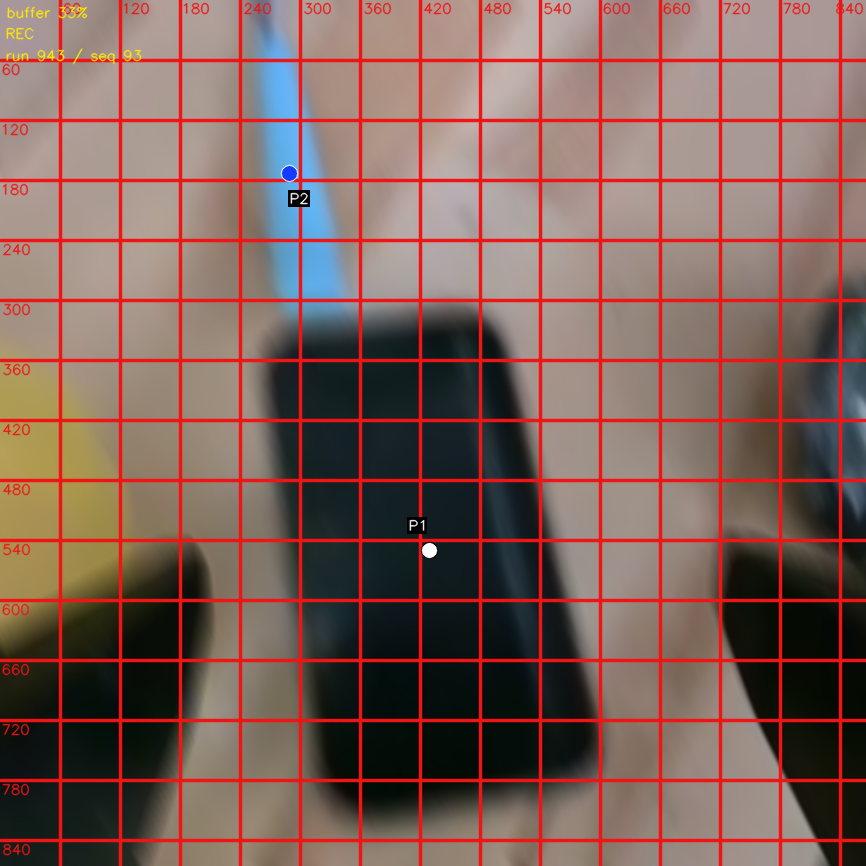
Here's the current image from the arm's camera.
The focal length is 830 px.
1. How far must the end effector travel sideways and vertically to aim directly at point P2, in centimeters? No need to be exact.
Adjust 4 centimeters left and 5 centimeters up.
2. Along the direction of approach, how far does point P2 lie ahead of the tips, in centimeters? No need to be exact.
Point P2 is 11 centimeters ahead.
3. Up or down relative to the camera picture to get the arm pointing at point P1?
Go up.
